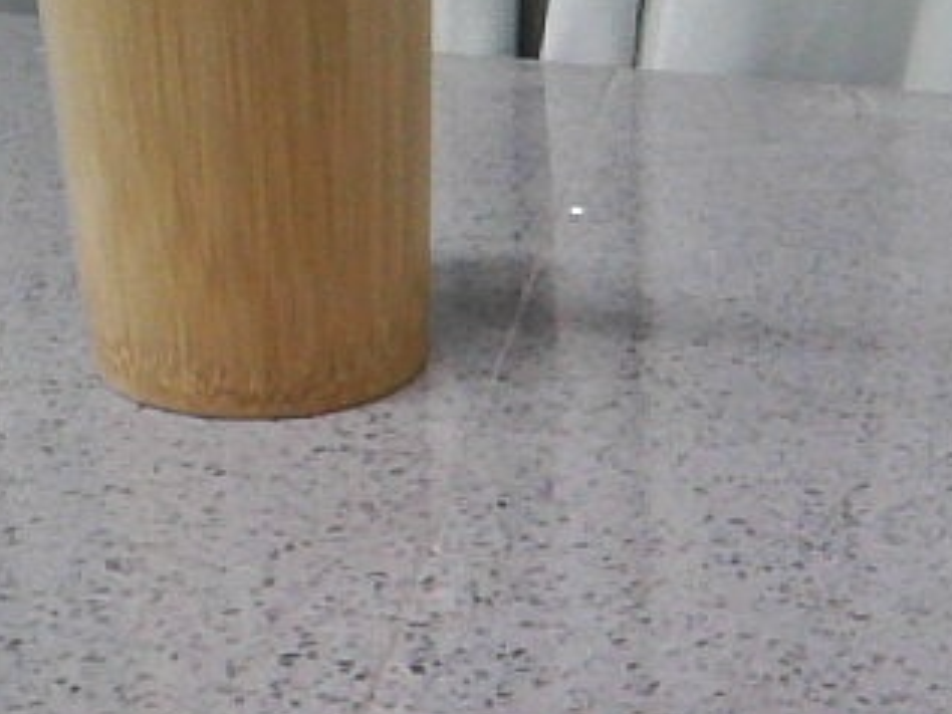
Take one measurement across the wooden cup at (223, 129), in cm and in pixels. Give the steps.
True size ≈ 7.6 cm
Edges: (61, 129), (429, 129)
Apparent size = 429 − 61 = 368 px
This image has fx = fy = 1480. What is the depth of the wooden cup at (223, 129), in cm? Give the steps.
Depth = focal length × true size / apparent size = 1480 × 7.6 / 368 = 30.6 cm
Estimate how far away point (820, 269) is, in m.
0.440
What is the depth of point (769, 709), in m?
0.249
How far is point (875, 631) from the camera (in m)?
0.271
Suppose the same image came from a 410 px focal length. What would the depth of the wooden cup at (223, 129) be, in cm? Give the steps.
Depth = focal length × true size / apparent size = 410 × 7.6 / 368 = 8.5 cm
